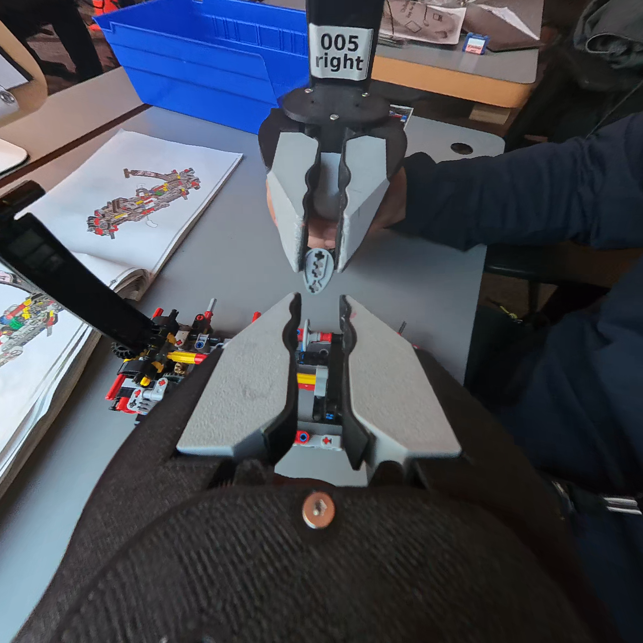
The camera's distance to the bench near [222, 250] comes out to 30 centimetres.
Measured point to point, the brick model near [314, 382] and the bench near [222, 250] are 19 centimetres apart.
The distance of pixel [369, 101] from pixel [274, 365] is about 20 centimetres.
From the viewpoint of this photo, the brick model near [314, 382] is 20 centimetres away.
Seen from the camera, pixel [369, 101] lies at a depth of 18 centimetres.
